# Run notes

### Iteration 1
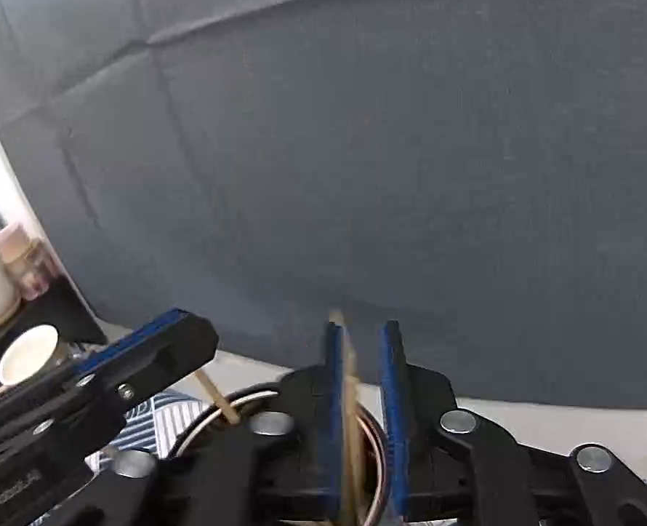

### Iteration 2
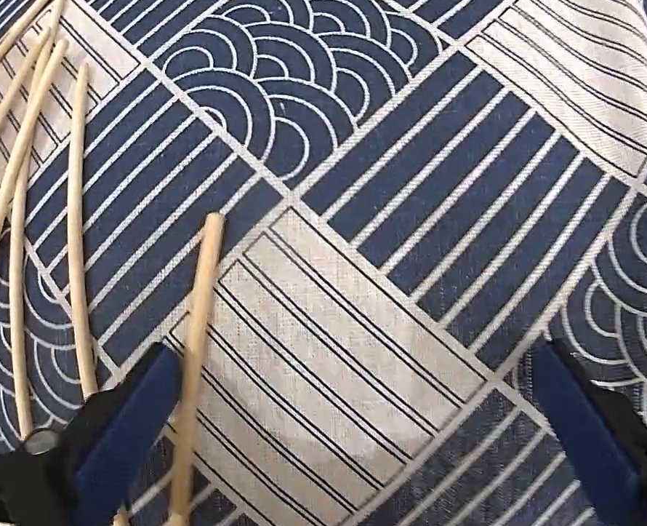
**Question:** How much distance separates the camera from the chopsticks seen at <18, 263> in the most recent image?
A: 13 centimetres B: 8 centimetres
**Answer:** A

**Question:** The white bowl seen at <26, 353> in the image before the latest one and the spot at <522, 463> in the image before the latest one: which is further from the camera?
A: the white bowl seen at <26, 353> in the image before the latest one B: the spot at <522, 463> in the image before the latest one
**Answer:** A

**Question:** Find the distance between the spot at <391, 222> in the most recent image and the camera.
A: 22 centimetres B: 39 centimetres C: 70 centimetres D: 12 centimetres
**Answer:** D

